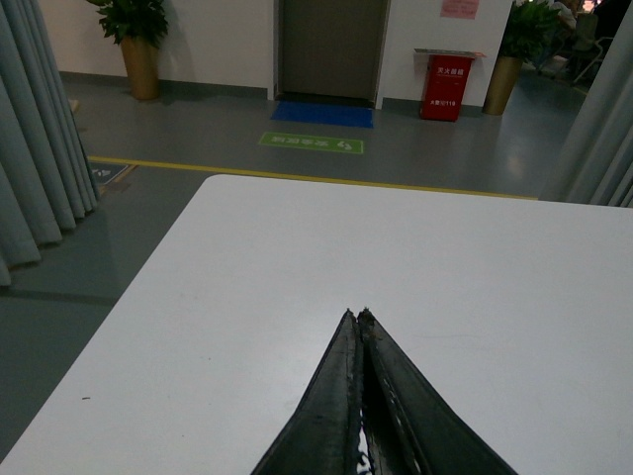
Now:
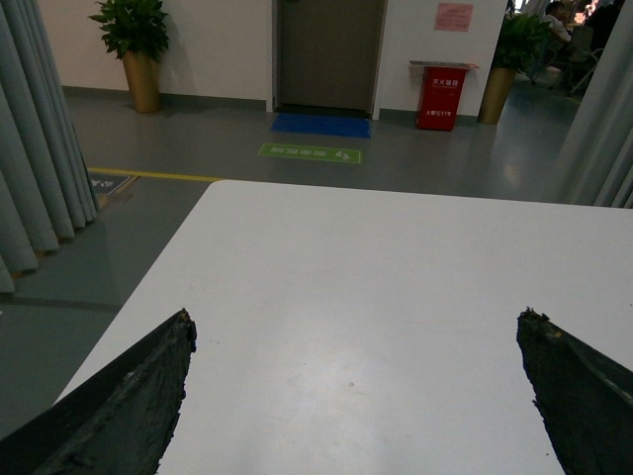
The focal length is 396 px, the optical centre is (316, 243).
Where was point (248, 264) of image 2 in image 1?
[244, 268]
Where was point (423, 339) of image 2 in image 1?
[432, 356]
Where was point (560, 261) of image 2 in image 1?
[576, 267]
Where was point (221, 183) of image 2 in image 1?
[217, 178]
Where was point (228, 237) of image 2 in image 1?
[224, 237]
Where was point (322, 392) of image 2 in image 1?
hidden
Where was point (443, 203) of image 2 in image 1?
[451, 201]
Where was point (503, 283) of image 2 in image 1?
[517, 291]
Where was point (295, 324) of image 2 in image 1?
[293, 337]
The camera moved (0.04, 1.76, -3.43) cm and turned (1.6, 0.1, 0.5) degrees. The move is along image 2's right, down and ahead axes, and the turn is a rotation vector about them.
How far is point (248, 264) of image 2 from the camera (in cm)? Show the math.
In image 1: (244, 268)
Lens distortion: small
With the camera's turn undone = (244, 268) rotated by (-1.6, -0.1, -0.5) degrees = (243, 280)
Disparity in y = 280 − 264 = 16 px
Pixels from centre = 280 − 243 = 37 px
Depth = (focal length × move down − pixels from centre × move ahead) ÷ disparity = (396 × 1.76 − 37 × (-3.43)) ÷ 16 = (696.96 − (-126.91)) ÷ 16 = 823.87 ÷ 16 = 51.5 cm
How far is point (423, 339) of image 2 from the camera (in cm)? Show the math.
In image 1: (432, 356)
Lens distortion: small
With the camera's turn undone = (432, 356) rotated by (-1.6, -0.1, -0.5) degrees = (433, 367)
Disparity in y = 367 − 339 = 28 px
Pixels from centre = 367 − 243 = 124 px
Depth = (focal length × move down − pixels from centre × move ahead) ÷ disparity = (396 × 1.76 − 124 × (-3.43)) ÷ 28 = (696.96 − (-425.32)) ÷ 28 = 1122.28 ÷ 28 = 40.1 cm
